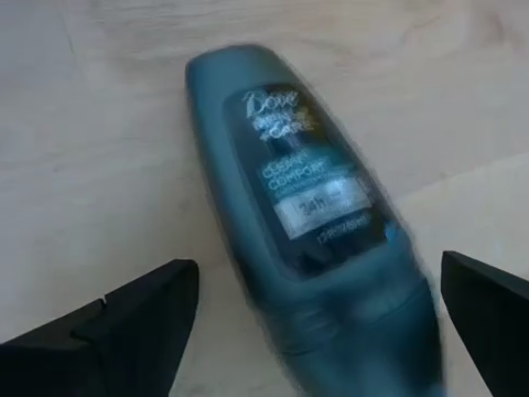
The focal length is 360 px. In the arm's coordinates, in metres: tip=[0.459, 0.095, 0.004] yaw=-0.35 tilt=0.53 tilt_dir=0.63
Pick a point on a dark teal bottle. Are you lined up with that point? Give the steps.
Dark teal bottle: pixel (333, 279)
Spot straight below the gripper: (316, 264)
Gap right in the image ≈ -0.009 m, after correcting for the viewing angle (in raw pixels, the point is right of the landing spot)
Gap up in the image ≈ 0.000 m
Image right, in the arm's axes = (cos(yaw), sin(yaw)) = (cos(-0.35), sin(-0.35)) = (0.939, -0.343)
Image up, in the arm's axes = (-sin(yaw), cos(yaw)) = (0.343, 0.939)
Move = gap right × image right + gap up × image up = -0.009 × (0.939, -0.343) + 0.000 × (0.343, 0.939) = (-0.008, 0.003) m
Goal = tip + move = (0.459, 0.095) + (-0.008, 0.003) = (0.451, 0.098) m
Length of the move = √((-0.008)² + 0.003²) = 0.009 m
Lined up (within 0.02 m)? 0.009 < 0.02, so yes
